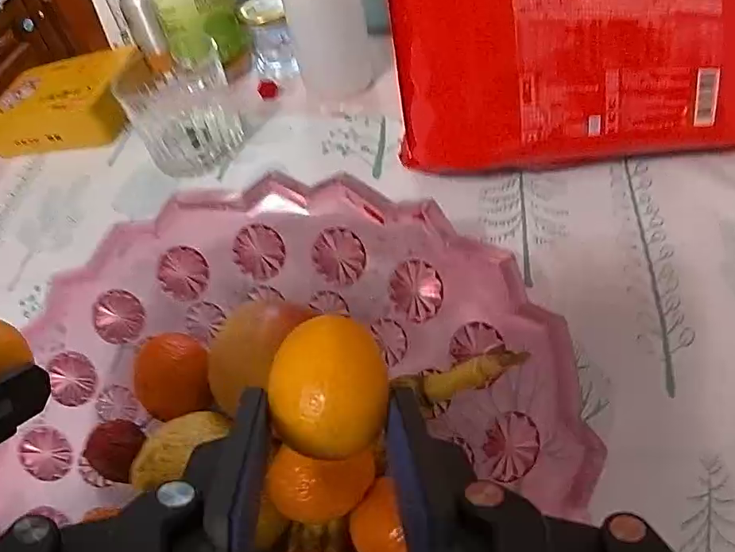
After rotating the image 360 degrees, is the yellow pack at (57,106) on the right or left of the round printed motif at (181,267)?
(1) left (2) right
1
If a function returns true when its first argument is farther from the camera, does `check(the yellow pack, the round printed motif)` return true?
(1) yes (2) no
1
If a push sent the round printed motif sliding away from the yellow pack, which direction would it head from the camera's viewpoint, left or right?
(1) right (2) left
1
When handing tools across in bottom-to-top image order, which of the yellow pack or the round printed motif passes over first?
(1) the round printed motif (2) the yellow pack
1
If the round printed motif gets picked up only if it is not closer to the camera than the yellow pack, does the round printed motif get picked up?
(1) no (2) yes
1
